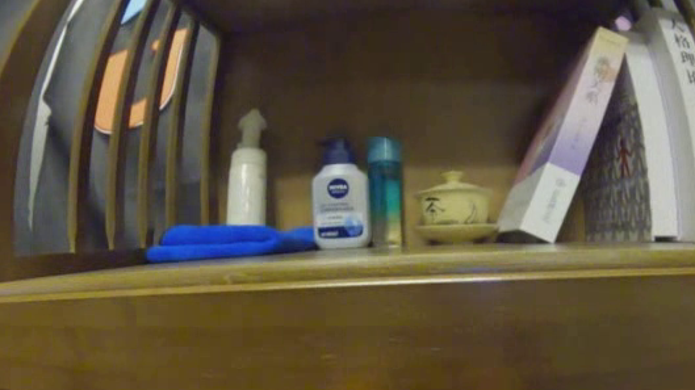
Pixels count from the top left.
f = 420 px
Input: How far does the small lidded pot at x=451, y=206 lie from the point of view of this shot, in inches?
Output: I'd estimate 15.9 in.
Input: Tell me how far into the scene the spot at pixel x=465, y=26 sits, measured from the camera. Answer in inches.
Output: Approximately 20.8 in.
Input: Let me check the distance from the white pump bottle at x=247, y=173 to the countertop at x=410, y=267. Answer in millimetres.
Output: Roughly 386 mm.
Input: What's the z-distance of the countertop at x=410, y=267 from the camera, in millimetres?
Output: It's roughly 133 mm from the lens.
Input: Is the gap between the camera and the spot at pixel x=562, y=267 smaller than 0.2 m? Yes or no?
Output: Yes
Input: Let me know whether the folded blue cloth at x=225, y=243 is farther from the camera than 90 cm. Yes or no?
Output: No
